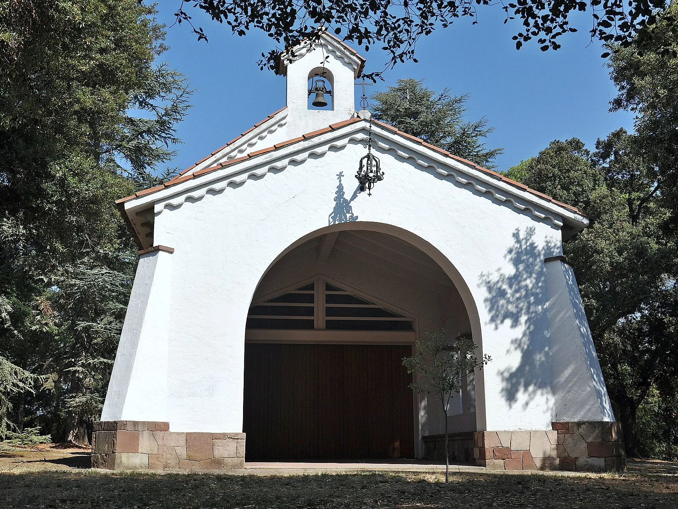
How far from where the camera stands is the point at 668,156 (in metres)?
12.6

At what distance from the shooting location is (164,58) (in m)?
29.4

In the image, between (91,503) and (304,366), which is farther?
(304,366)

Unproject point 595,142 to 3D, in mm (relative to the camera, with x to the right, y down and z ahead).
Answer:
(9462, -4116, 24505)

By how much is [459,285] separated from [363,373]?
5418mm

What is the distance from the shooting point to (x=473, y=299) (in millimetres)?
12540

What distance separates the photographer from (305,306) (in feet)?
55.1

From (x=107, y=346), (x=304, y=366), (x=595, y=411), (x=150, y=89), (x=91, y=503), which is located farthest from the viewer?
(x=150, y=89)

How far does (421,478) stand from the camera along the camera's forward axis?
9.56 metres

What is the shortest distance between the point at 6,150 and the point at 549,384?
10116mm

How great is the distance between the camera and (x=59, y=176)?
477 inches

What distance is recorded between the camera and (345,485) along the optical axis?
28.5ft

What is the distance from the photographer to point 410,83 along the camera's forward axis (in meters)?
33.7

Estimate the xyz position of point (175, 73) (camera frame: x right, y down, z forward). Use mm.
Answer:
(-7320, -8122, 29833)

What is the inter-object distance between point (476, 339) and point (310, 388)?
6186mm

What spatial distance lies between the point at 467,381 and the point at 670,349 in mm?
7744

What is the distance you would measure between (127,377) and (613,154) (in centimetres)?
1970

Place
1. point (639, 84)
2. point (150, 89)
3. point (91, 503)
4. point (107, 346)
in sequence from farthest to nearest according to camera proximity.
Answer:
1. point (150, 89)
2. point (107, 346)
3. point (639, 84)
4. point (91, 503)

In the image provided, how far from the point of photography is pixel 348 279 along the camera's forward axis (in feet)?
55.1

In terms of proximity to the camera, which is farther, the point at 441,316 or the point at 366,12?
the point at 441,316

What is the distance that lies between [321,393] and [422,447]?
2937 millimetres

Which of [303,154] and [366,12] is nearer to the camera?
[366,12]

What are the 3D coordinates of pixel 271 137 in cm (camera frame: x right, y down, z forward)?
(-180, -314, 1780)
